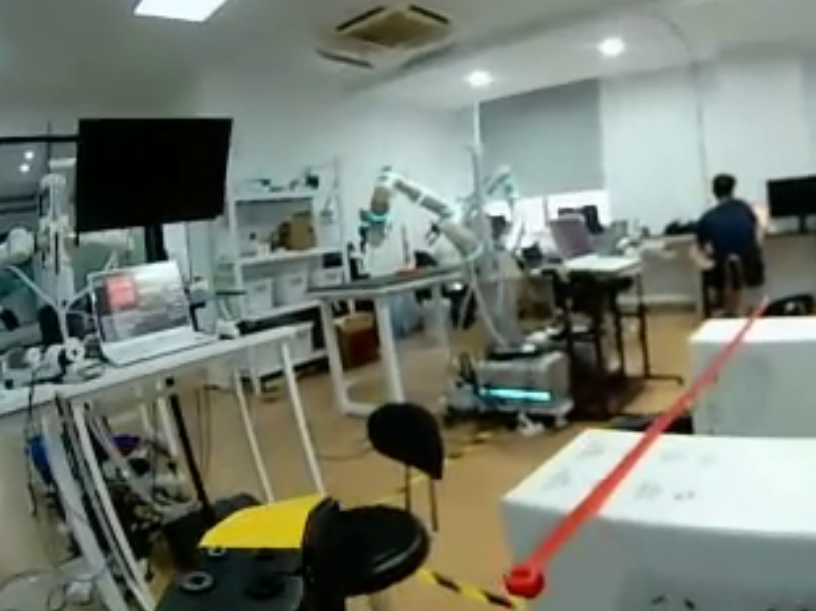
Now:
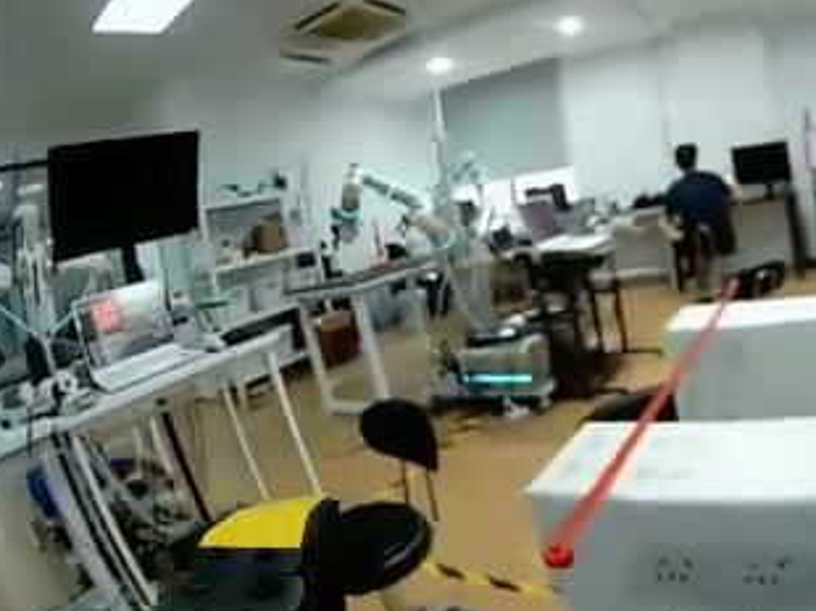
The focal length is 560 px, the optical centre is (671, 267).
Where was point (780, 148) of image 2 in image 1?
[815, 183]
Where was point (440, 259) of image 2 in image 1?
[467, 270]
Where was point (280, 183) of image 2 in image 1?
[312, 182]
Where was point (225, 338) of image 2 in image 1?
[240, 326]
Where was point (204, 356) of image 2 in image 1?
[216, 342]
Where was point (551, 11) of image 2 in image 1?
[593, 31]
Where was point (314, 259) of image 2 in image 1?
[341, 260]
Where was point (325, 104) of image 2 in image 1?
[362, 107]
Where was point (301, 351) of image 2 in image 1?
[320, 350]
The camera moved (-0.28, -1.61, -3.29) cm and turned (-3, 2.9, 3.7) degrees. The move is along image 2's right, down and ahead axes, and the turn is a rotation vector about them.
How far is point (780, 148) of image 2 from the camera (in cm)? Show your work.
In image 1: (815, 183)
Lens distortion: small
With the camera's turn undone = (815, 183) rotated by (3, -2.9, -3.7) degrees = (780, 146)
Parallax in y = 146 - 148 = -2 px, too small to triangulate
Depth ≈ 467.0 cm
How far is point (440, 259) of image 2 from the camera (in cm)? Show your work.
In image 1: (467, 270)
Lens distortion: too large to triangulate
Depth ≈ 275.5 cm
